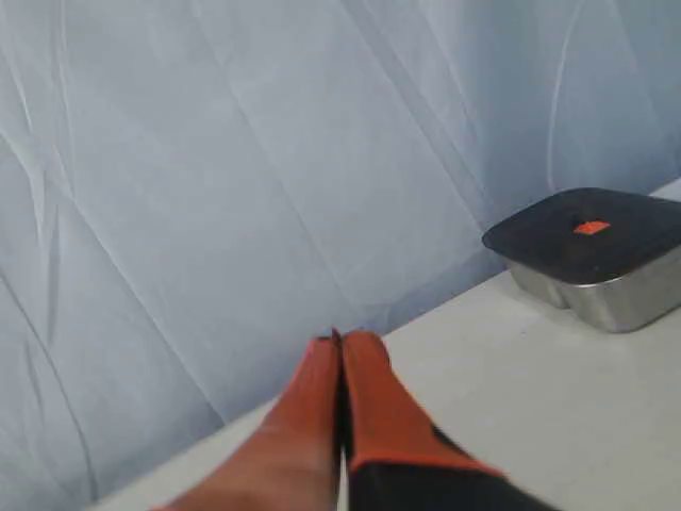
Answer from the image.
Q1. depth from camera for the curtain @ (213, 161)
Report lengths in centimeters.
A1. 69

Q2. Less than 90 centimeters from the camera: is that where the surface at (102, 82) is? Write 1 for yes and 0 for no.
A2. 1

Q3. If you stretched a string from the curtain @ (213, 161) straight to the surface at (626, 448), how long would it be, in centimeters?
A3. 54

Q4. From the surface at (482, 48), how far is the surface at (511, 104), in centimeters?
A4. 9

